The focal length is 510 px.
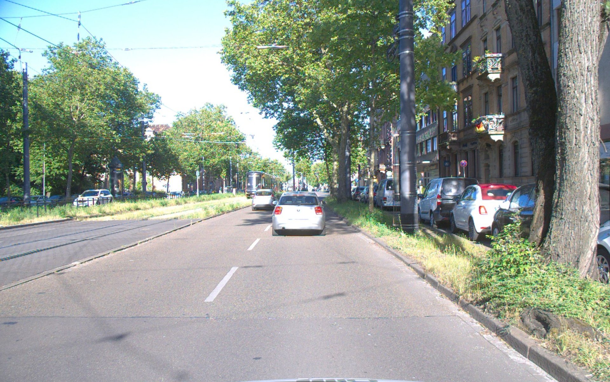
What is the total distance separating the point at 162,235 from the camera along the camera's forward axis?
17209 millimetres

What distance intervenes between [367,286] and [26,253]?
8883 mm

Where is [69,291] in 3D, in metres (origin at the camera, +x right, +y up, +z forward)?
(-3.74, -1.53, 7.97)

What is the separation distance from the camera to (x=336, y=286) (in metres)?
8.25

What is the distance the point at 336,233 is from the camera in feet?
58.1

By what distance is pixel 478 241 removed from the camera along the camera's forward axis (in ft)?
44.6

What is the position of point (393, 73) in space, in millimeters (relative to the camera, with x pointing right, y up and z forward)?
(3219, 4197, 19806)

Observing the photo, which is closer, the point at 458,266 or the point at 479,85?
the point at 458,266

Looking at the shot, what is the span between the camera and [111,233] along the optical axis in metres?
17.7

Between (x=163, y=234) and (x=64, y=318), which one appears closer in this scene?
(x=64, y=318)

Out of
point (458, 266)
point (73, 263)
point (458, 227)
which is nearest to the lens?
point (458, 266)

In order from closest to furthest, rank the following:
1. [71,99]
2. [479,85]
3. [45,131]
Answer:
[479,85] < [45,131] < [71,99]

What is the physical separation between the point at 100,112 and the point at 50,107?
4889 millimetres

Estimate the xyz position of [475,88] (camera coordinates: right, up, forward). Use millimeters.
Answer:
(12401, 7116, 38415)

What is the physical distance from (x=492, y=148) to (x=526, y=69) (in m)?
29.7

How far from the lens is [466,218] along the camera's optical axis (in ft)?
47.7

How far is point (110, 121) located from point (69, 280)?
1912 inches

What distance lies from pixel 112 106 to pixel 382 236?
4888 centimetres

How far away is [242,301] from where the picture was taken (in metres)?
7.10

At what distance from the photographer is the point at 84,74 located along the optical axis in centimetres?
5121

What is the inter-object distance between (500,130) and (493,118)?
884 millimetres

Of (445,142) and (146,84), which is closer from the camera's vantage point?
(445,142)

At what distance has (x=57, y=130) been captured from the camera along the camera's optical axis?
1952 inches
